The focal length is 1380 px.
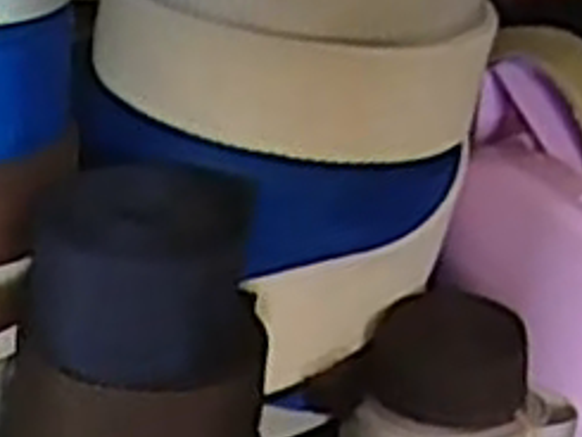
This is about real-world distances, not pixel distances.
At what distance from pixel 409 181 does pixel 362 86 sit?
0.044 m

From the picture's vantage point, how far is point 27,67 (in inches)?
15.31

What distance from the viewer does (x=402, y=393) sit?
17.92 inches

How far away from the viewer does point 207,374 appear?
393 mm

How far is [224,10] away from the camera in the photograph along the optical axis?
1.332ft

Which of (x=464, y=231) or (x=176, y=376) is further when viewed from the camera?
(x=464, y=231)

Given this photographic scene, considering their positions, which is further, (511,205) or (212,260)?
(511,205)

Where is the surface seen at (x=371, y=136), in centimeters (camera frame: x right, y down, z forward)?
(2.5, -2.5, 43.6)

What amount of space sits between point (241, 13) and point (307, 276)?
0.091 metres

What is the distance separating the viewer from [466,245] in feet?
1.593

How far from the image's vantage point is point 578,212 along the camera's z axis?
46.2cm

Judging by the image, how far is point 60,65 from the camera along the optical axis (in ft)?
1.308

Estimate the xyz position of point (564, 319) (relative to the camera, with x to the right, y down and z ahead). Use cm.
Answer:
(9.0, 3.4, 46.9)

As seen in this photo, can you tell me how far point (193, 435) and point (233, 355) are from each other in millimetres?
26

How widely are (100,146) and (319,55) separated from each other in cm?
7.3

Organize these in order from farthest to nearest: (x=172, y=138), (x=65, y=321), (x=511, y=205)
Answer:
(x=511, y=205)
(x=172, y=138)
(x=65, y=321)

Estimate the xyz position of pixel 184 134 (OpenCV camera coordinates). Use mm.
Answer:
(-33, -26, 433)

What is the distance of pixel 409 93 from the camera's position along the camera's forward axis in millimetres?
437

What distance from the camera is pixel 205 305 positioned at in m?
0.387

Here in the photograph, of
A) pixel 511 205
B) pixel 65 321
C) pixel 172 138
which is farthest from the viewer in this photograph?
pixel 511 205

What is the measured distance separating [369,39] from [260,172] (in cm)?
5.2

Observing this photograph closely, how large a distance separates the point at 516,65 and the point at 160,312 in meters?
0.202

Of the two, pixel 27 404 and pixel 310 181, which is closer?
pixel 27 404
